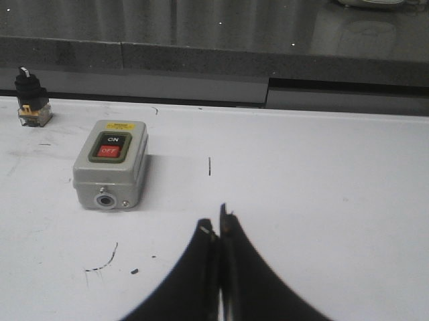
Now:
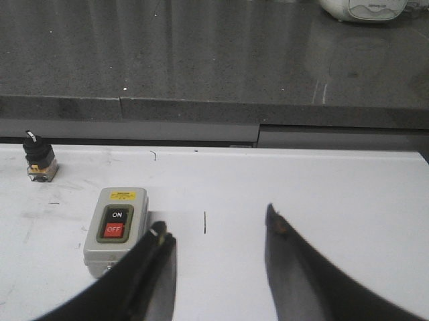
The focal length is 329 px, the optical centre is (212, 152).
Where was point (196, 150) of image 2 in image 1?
[200, 108]
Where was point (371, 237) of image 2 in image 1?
[393, 184]
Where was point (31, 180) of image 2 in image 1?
[22, 124]
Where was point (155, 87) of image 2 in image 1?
[158, 38]
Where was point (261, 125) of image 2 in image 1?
[270, 81]
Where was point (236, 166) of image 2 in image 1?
[243, 122]
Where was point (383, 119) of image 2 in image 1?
[400, 75]
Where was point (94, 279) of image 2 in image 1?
[84, 210]
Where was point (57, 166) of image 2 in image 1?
[51, 115]
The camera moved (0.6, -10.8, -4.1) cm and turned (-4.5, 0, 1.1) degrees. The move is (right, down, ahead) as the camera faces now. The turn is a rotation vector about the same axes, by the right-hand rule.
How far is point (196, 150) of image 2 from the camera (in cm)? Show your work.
Match in image 1: (200, 108)
Lens distortion: small
With the camera's turn undone = (200, 108) rotated by (4.5, 0, -1.1) degrees = (199, 82)
Disparity in y = 82 - 150 = -68 px
Pixels from centre = 82 - 152 = -70 px
Depth = (focal length · move down - pixels from centre · move ahead) / disparity = (329 · (-10.8) - (-70) · (-4.1)) / (-68) = (-3553.2 - 287) / (-68) = -3840.2 / (-68) = 56.5 cm
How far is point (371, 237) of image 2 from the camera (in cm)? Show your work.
Match in image 1: (393, 184)
Lens distortion: small
With the camera's turn undone = (393, 184) rotated by (4.5, 0, -1.1) degrees = (393, 155)
Disparity in y = 155 - 237 = -82 px
Pixels from centre = 155 - 152 = 3 px
Depth = (focal length · move down - pixels from centre · move ahead) / disparity = (329 · (-10.8) - 3 · (-4.1)) / (-82) = (-3553.2 - (-12.3)) / (-82) = -3540.9 / (-82) = 43.2 cm
